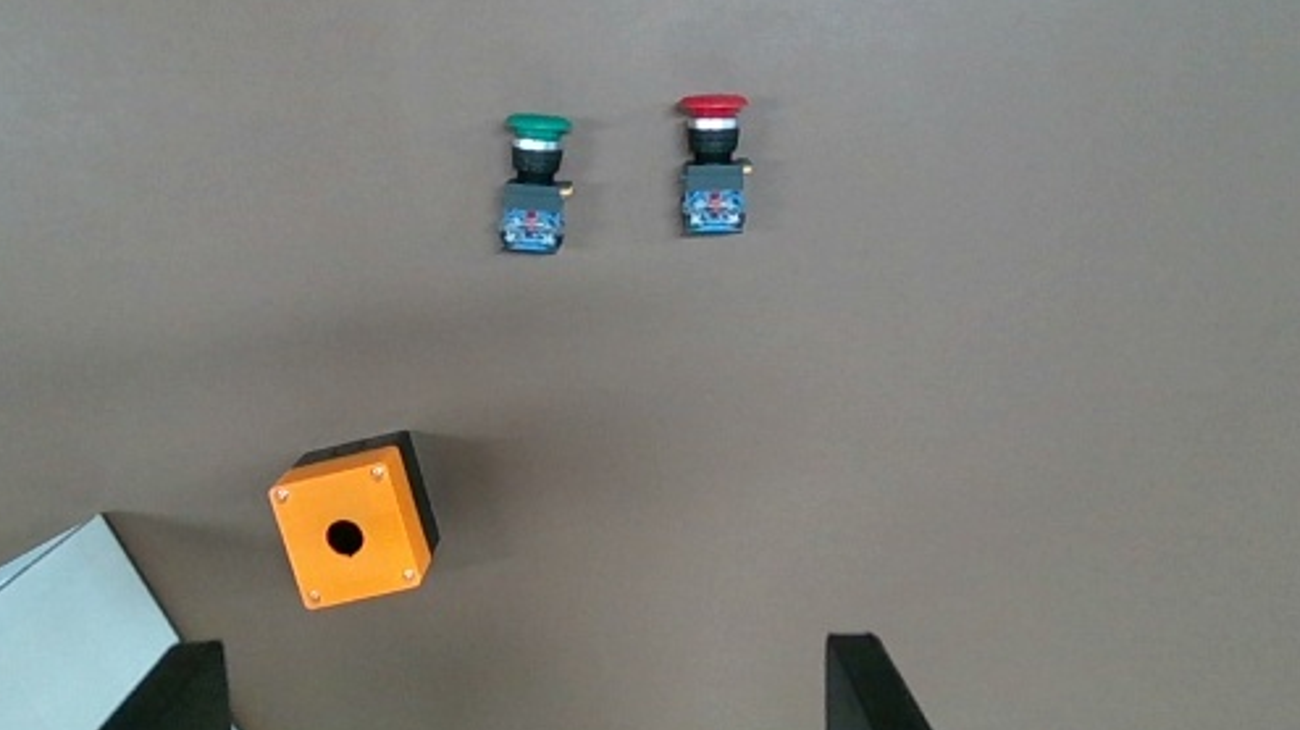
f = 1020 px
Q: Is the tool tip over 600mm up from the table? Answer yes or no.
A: no
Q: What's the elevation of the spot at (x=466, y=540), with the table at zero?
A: 0mm
